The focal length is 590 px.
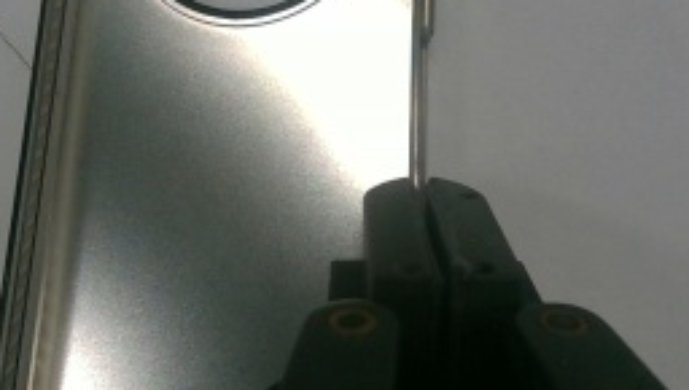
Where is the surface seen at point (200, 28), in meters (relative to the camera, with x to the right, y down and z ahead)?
(-0.026, -0.030, 0.107)

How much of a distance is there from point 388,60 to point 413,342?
5.0 centimetres

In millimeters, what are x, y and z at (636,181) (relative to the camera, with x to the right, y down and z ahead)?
(55, -3, 109)

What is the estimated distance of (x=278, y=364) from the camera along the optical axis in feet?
0.305

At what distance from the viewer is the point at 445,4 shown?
117mm

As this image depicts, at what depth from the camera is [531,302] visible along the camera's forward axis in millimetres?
73

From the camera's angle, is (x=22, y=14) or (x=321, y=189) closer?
(x=321, y=189)

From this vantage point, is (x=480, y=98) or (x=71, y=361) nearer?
(x=71, y=361)

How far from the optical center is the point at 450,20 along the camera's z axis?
0.390 ft

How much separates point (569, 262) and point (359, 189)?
43 mm

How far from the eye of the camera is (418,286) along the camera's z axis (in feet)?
0.235

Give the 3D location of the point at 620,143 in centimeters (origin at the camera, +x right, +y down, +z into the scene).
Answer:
(5.3, -1.0, 11.0)

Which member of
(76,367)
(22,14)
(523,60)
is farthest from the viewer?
(22,14)

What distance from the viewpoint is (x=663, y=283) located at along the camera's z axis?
10.4cm

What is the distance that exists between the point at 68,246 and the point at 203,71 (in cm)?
3.8

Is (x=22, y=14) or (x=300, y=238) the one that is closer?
(x=300, y=238)

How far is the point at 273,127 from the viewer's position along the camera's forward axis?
10.0 centimetres

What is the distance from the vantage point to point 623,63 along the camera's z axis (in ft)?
0.371

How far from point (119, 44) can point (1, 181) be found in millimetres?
49

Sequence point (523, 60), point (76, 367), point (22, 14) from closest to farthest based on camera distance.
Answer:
point (76, 367), point (523, 60), point (22, 14)

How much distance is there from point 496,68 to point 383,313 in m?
0.067

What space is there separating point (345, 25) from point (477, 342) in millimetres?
59

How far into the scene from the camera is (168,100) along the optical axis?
0.103 m
